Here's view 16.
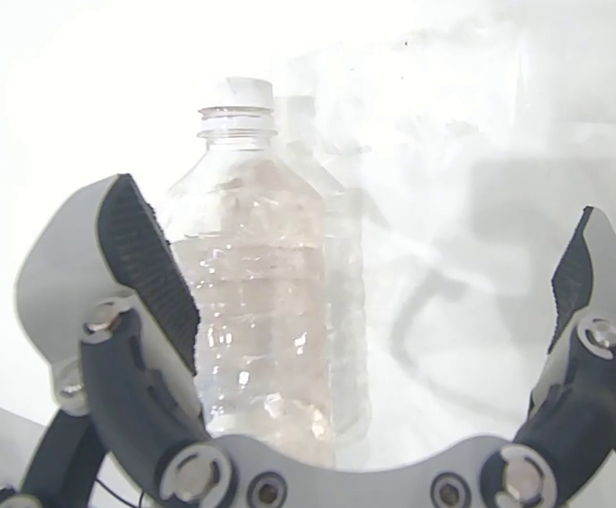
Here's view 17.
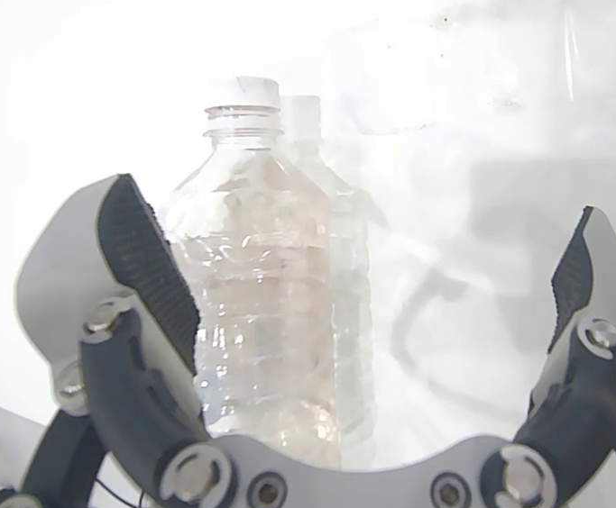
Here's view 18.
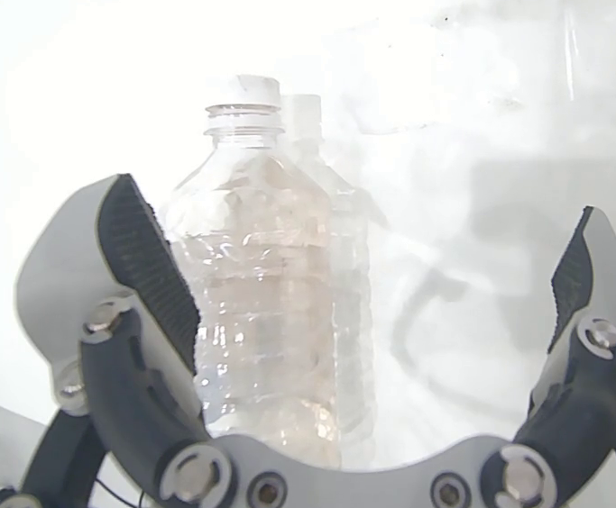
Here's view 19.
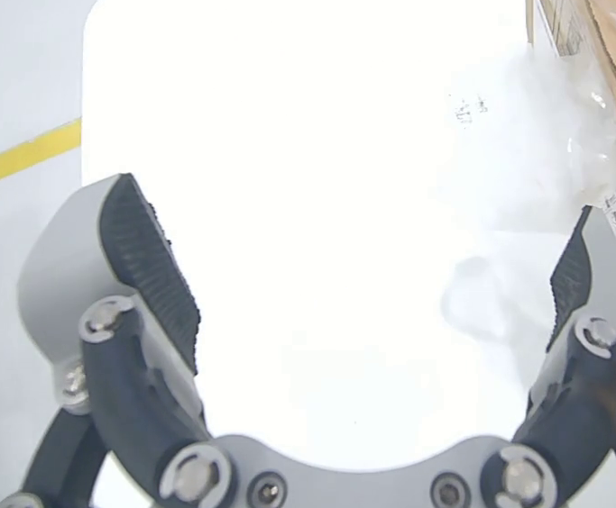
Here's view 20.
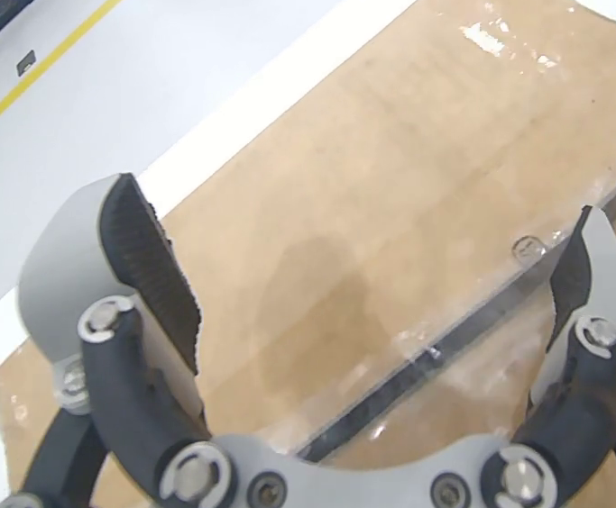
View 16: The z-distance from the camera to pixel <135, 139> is 0.234 meters.
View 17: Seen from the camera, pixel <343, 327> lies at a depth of 0.211 meters.
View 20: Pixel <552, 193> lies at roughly 0.132 meters from the camera.
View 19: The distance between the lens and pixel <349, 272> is 0.343 meters.
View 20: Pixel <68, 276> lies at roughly 0.090 meters from the camera.
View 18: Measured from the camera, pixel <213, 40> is 0.204 meters away.
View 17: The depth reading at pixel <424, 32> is 0.165 meters.
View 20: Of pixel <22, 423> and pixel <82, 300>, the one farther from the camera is pixel <22, 423>.
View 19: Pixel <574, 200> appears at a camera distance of 0.266 meters.
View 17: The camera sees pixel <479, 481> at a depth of 0.065 meters.
